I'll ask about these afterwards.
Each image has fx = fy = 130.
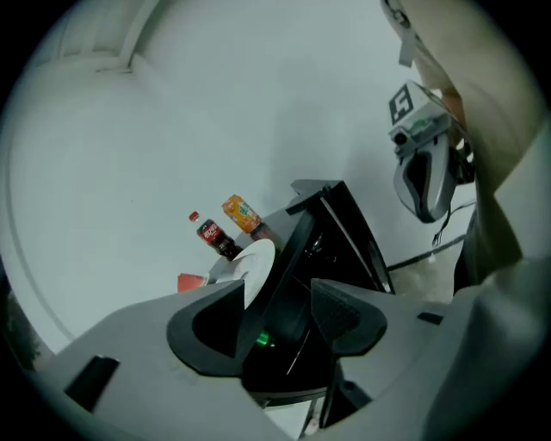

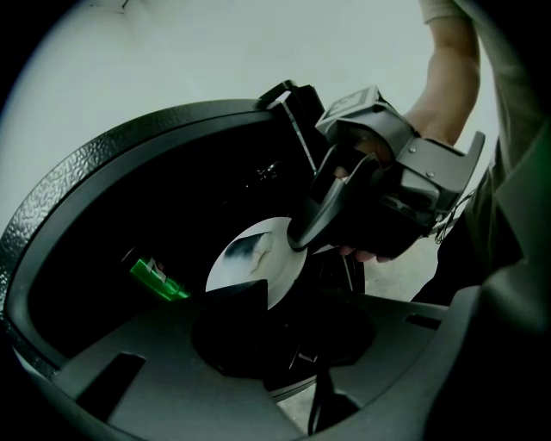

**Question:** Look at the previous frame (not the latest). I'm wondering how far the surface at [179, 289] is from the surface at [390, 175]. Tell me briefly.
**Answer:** Just about 86.8 cm.

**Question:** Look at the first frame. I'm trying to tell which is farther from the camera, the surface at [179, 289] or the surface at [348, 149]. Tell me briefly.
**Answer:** The surface at [348, 149], I'd say.

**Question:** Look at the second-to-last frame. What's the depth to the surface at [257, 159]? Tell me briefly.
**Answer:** About 59.3 cm.

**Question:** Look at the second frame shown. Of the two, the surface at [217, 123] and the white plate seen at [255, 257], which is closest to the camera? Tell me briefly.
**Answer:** The surface at [217, 123].

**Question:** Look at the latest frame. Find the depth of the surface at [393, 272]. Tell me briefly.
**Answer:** Close to 68.8 cm.

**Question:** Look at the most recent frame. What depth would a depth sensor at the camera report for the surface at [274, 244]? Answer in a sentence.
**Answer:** The surface at [274, 244] sits about 13.9 cm away.

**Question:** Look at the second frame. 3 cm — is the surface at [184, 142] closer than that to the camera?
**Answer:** No

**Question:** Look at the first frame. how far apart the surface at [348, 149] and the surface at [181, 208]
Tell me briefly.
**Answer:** Straight line: 72.9 cm.

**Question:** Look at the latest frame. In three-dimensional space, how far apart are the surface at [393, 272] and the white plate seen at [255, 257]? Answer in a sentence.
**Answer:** That's roughly 105.1 cm.

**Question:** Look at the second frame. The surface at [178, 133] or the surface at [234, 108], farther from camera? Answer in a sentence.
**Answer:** The surface at [234, 108] lies farther out.

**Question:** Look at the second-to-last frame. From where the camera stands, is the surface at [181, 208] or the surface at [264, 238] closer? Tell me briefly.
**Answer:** Closer: the surface at [264, 238]

